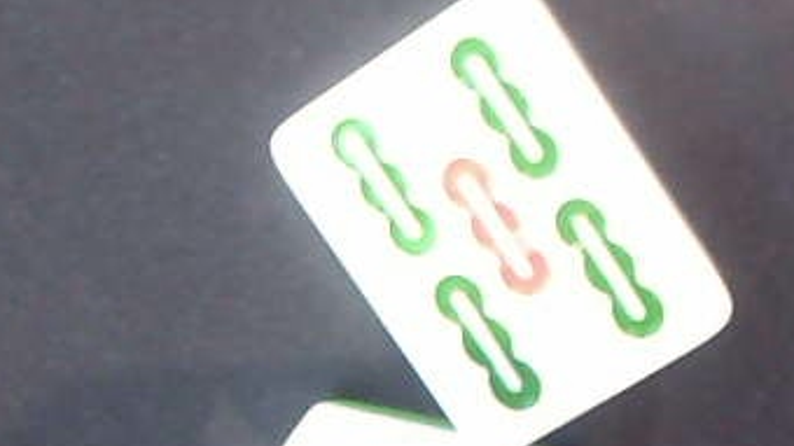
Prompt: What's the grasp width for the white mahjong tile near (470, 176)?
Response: 33 millimetres

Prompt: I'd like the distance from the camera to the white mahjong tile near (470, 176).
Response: 113 millimetres

